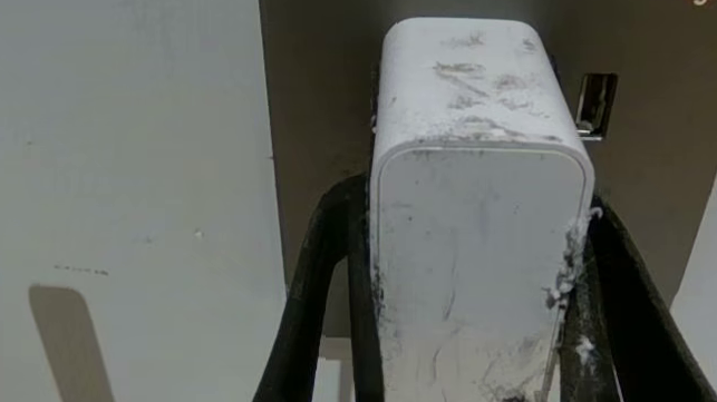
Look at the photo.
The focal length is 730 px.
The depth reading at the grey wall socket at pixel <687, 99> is 5.2 in.
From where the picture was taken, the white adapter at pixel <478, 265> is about 4.0 in away.
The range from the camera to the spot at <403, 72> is 4.4 in.
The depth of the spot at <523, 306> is 4.1 in.
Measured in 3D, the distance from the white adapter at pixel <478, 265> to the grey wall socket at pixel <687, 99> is 2.4 in.
